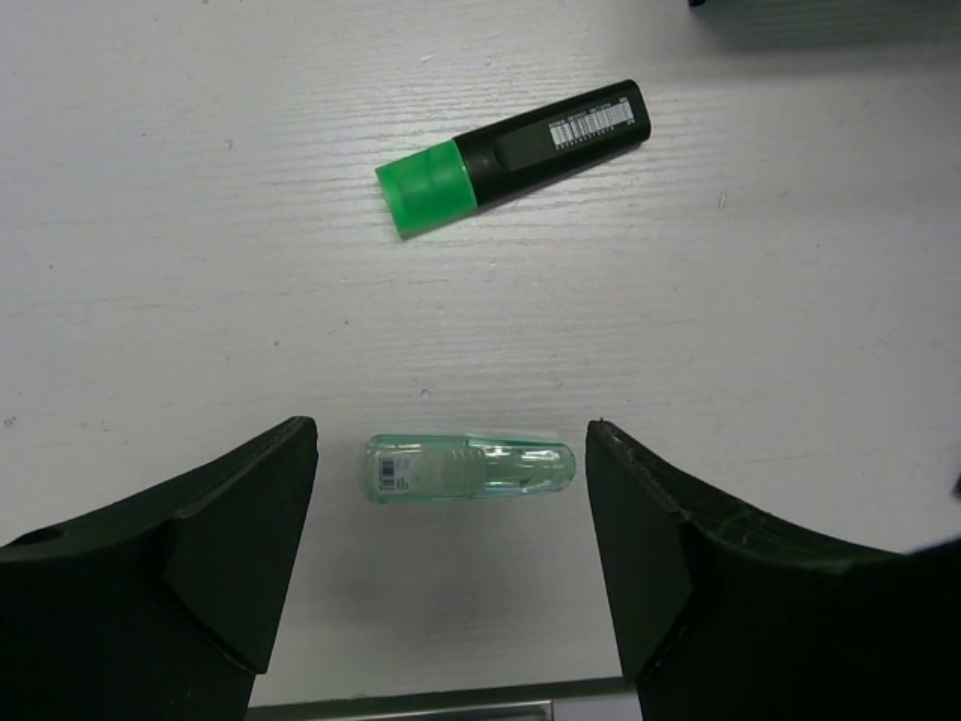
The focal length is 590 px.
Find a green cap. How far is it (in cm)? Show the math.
Position in the image: (428, 191)
Edges: (387, 204), (466, 174)
Apparent span = √((466 - 387)² + (204 - 174)²) = 85 px
Real span ≈ 3.1 cm
Depth = focal length · real span / apparent span = 590 · 3.1 / 85 = 21.5 cm
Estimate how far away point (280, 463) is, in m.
0.123
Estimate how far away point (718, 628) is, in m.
0.070
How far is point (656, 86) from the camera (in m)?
0.230
